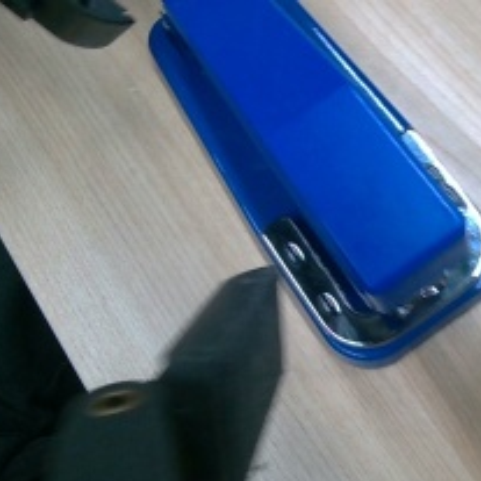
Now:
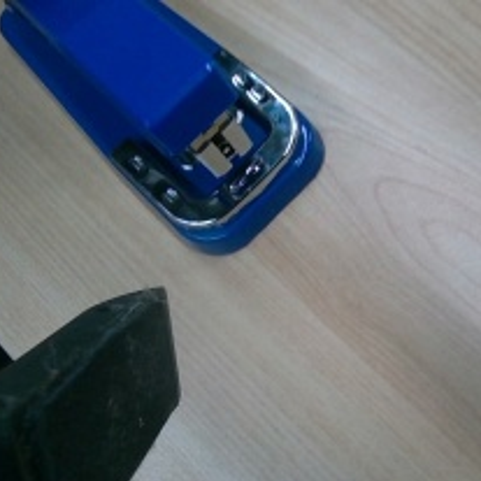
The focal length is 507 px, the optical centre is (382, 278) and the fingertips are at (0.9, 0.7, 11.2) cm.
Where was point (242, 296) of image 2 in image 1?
[382, 421]
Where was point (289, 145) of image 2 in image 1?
[476, 270]
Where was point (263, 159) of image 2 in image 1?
[445, 282]
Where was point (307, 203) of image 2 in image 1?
[473, 326]
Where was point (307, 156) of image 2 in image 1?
out of view
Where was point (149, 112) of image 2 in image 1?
[373, 270]
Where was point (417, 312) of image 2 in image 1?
out of view
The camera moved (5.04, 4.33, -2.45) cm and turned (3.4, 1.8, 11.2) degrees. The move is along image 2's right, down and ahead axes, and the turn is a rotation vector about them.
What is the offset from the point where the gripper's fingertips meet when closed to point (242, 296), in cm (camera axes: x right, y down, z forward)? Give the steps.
Match in image 1: (382, 421)
Lens distortion: small
With the camera's turn undone = (382, 421) rotated by (-3.4, -1.8, -11.2) degrees = (397, 453)
Parallax in y = 453 - 296 = 157 px
Pixels from centre = 453 - 278 = 175 px
Depth = (focal length × move down - pixels from centre × move ahead) / parallax = (507 × 4.33 - 175 × (-2.45)) / 157 = (2195.31 - (-428.75)) / 157 = 2624.06 / 157 = 16.7 cm
Right of the camera = (x - centre x) × depth / focal length = (242 - 382) × 16.7 / 507 = -4.6 cm
Down from the camera = (y - centre y) × depth / focal length = (296 - 278) × 16.7 / 507 = 0.6 cm
From the fingertips = (right, down, depth) - fingertips = (-4.6, 0.6, 16.7) - (0.9, 0.7, 11.2) = (-5.5, -0.1, 5.5) cm
Between the fingers? no
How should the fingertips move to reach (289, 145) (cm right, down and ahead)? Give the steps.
Match in image 1: (476, 270)
Lens distortion: small
With the camera's turn undone = (476, 270) rotated by (-3.4, -1.8, -11.2) degrees = (459, 283)
Parallax in x = 459 - 289 = 170 px
Pixels from centre = 459 - 382 = 77 px
Depth = (focal length × move right - pixels from centre × move ahead) / parallax = (507 × 5.04 - 77 × (-2.45)) / 170 = (2555.28 - (-188.65)) / 170 = 2743.93 / 170 = 16.1 cm
Right of the camera = (x - centre x) × depth / focal length = (289 - 382) × 16.1 / 507 = -3.0 cm
Down from the camera = (y - centre y) × depth / focal length = (145 - 278) × 16.1 / 507 = -4.2 cm
From the fingertips = (right, down, depth) - fingertips = (-3.0, -4.2, 16.1) - (0.9, 0.7, 11.2) = (-3.9, -4.9, 4.9) cm
Between the fingers? no
